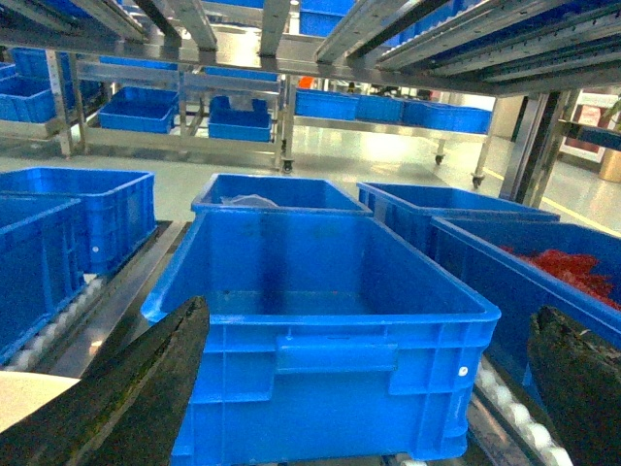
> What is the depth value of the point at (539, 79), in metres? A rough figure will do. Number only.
0.97
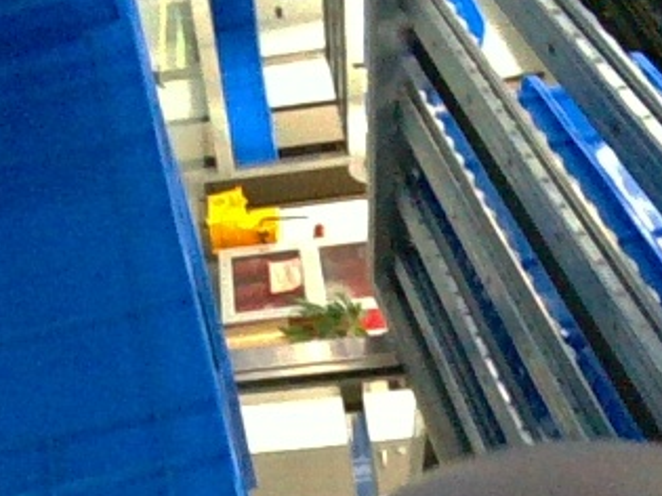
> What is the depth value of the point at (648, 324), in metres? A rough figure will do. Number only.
0.74
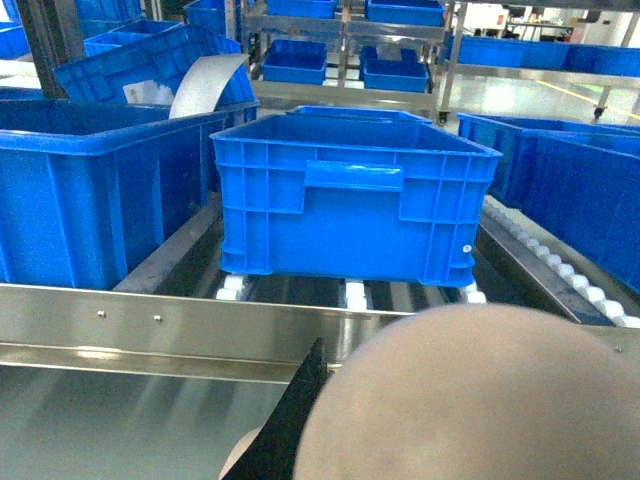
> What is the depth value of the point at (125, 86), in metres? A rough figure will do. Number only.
0.87
